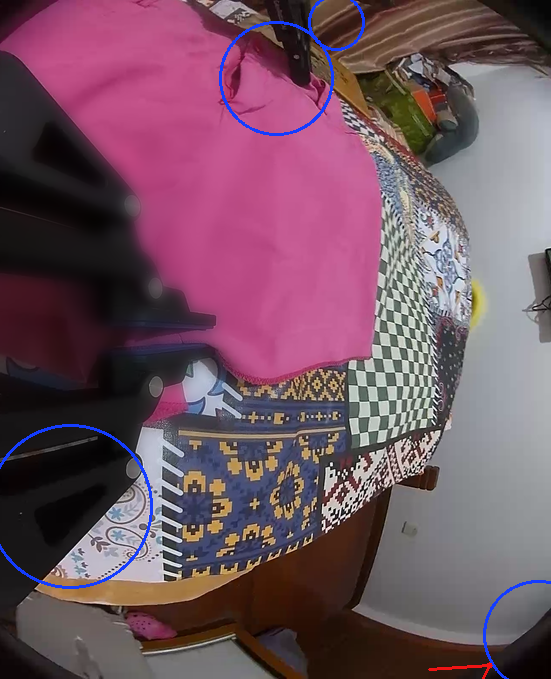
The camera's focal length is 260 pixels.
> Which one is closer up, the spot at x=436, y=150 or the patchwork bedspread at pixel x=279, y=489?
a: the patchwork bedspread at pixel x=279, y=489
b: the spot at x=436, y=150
a
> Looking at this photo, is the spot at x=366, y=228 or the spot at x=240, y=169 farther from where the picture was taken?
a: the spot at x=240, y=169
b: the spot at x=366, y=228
b
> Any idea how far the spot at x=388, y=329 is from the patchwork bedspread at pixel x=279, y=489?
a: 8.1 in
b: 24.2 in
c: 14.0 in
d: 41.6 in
a
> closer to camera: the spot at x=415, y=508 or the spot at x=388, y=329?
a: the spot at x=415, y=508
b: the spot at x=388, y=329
b
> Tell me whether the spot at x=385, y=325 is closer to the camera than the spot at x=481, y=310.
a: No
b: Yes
b
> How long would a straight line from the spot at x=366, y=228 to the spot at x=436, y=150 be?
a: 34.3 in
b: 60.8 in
b
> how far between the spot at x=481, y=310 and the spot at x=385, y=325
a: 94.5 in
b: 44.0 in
b
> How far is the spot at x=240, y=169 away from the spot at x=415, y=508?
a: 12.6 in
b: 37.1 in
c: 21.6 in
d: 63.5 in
d
